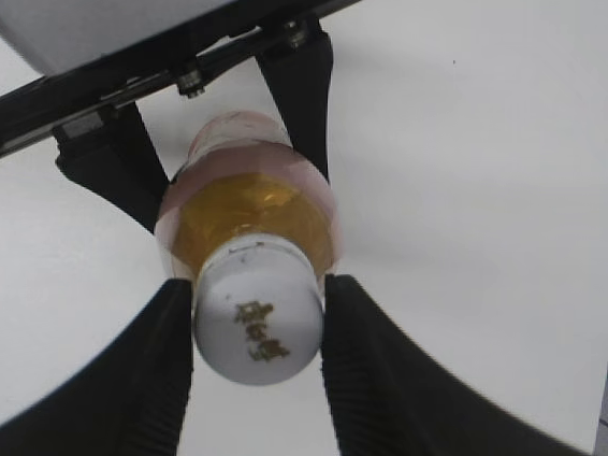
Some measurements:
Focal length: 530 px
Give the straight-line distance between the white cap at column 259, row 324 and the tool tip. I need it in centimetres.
Something like 0.9 cm.

